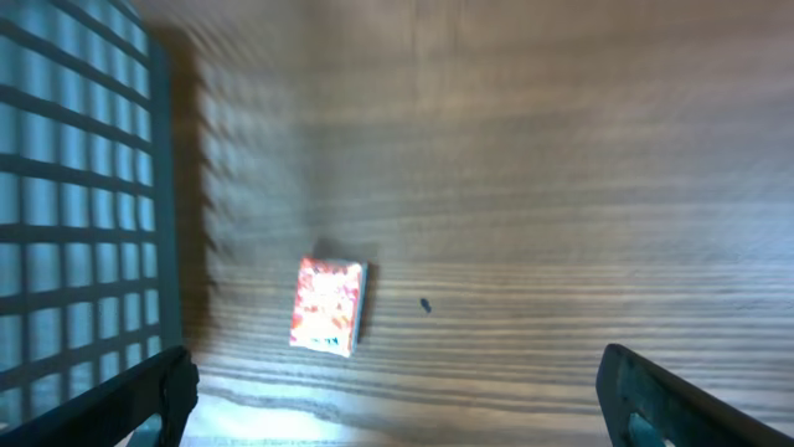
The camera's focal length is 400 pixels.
> Across, is the small red packet bigger than 8.4 cm?
no
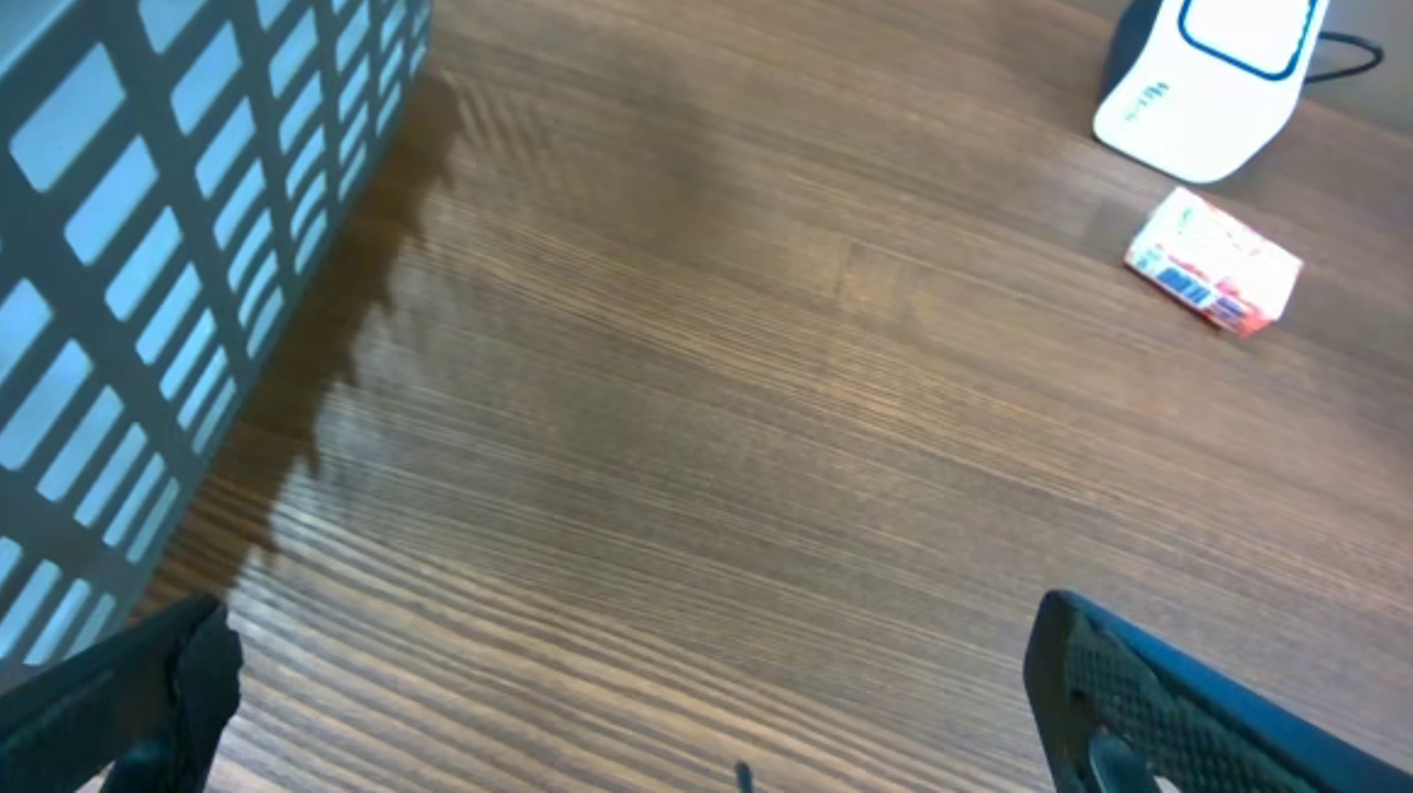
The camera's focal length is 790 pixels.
> Across, is the box at (1199,252) bigger than 9 cm?
no
